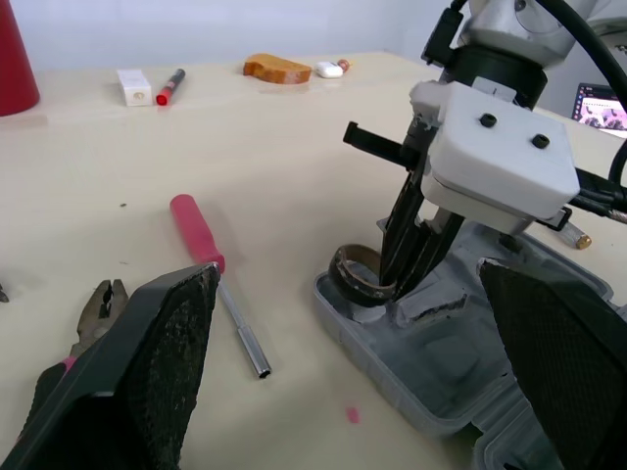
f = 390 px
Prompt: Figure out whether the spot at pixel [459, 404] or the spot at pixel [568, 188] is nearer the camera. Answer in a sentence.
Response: Looking at the spot at pixel [568, 188] and the spot at pixel [459, 404], what sits nearer the lens is the spot at pixel [568, 188].

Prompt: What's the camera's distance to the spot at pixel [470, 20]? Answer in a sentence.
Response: From the lens, the spot at pixel [470, 20] is about 6.8in away.

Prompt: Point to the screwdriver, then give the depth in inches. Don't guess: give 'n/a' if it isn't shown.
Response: [197, 230], 10.8in

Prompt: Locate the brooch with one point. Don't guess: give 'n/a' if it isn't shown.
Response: n/a

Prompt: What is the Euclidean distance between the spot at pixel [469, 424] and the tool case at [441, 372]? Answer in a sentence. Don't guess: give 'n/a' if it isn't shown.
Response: In the real scene, the spot at pixel [469, 424] and the tool case at [441, 372] are separated by 1.2in, point to point.

